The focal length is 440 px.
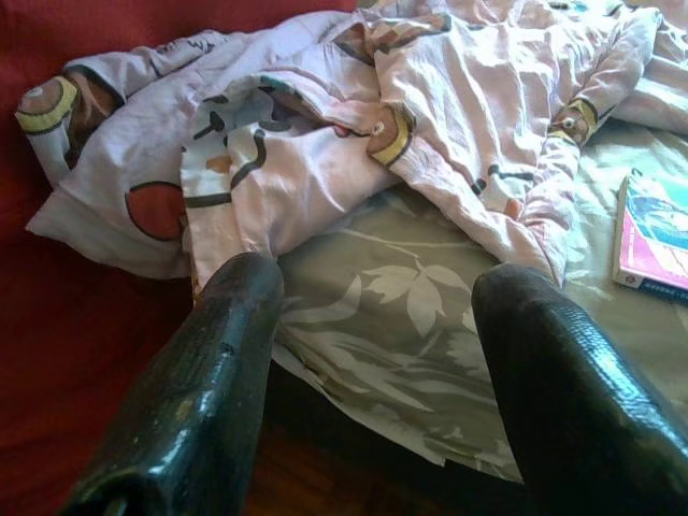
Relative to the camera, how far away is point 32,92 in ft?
1.214

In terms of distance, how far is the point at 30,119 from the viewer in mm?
367

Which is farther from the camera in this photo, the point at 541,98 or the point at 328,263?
the point at 541,98

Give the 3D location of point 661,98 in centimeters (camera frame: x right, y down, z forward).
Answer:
(35.6, -18.0, 48.8)

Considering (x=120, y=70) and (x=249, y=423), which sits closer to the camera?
(x=249, y=423)

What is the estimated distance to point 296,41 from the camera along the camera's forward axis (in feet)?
1.790

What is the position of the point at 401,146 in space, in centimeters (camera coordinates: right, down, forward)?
(4.9, -9.9, 39.2)

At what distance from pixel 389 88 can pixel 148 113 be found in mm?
233

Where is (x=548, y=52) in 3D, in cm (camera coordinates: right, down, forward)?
(22.9, -23.3, 49.0)

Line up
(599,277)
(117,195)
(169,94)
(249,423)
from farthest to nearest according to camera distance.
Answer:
(169,94), (117,195), (599,277), (249,423)

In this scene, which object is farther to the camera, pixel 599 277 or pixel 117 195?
pixel 117 195

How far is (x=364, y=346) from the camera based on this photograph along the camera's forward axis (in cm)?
41.7

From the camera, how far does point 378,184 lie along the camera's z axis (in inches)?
15.51

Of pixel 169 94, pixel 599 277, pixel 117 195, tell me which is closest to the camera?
pixel 599 277

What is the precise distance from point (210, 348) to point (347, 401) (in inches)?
17.30

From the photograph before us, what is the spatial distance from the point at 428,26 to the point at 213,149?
267 millimetres

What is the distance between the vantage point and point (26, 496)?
0.512m

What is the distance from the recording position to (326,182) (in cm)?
37.9

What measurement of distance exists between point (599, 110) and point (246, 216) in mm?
400

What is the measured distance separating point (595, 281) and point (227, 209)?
0.309m

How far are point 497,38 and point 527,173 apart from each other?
192 millimetres

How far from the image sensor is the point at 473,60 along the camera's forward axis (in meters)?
0.459

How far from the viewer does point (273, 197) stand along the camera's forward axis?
1.203 feet
